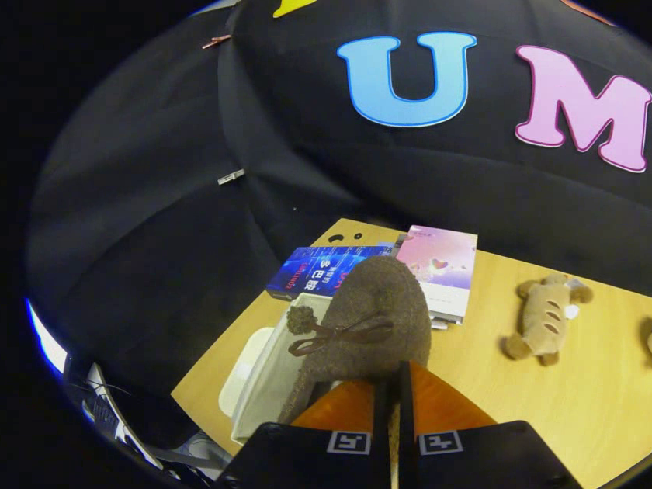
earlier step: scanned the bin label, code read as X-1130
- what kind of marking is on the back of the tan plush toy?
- short pale stripes
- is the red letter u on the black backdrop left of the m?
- the u is left of the m, but it's blue, not red.
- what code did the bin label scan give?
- the bin label code was X-1130.
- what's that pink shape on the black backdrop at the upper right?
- it's a cutout of the letter m.
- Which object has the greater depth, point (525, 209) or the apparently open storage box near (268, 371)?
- Point (525, 209).
